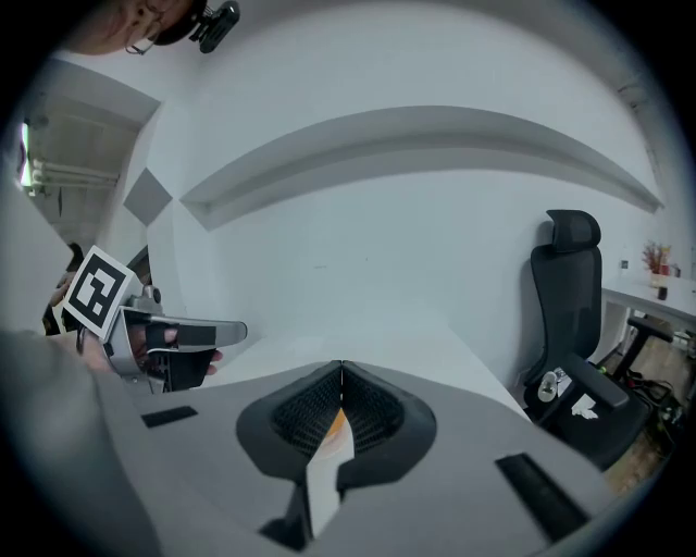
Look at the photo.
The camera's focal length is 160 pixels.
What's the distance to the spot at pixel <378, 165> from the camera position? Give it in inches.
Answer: 19.9 inches, roughly.
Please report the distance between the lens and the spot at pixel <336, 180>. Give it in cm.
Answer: Approximately 53.8 centimetres.
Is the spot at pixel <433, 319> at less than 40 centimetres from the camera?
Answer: No.
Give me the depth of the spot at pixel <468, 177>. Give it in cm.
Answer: Estimated at 45.5 centimetres.
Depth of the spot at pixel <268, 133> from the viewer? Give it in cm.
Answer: It's 39.9 centimetres away.
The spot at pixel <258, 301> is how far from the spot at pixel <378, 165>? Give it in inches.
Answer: That's roughly 28.5 inches.
